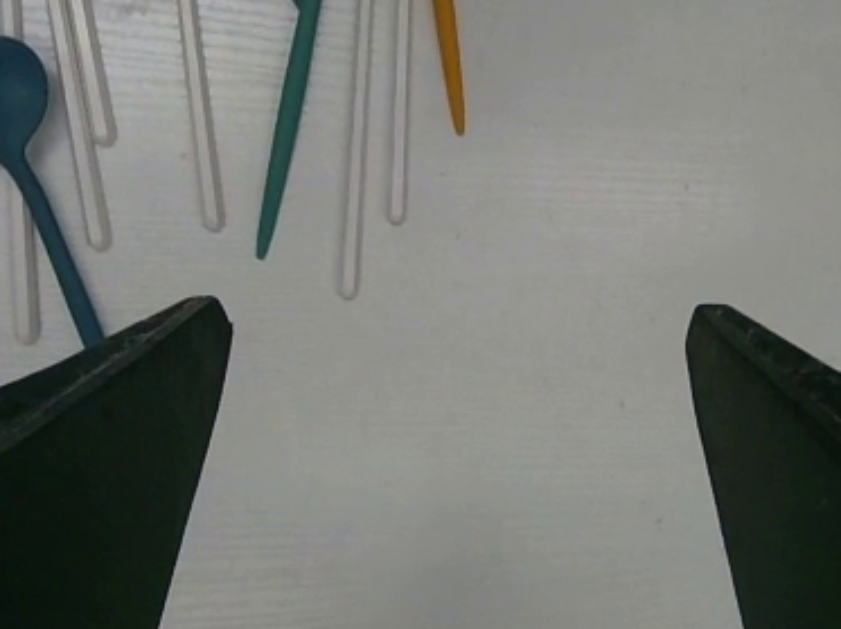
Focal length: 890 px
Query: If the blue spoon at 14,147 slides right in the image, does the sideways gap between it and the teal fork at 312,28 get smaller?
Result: Yes
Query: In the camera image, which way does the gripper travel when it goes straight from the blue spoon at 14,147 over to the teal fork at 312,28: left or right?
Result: Right
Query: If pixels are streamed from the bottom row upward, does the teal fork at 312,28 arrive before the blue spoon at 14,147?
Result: No
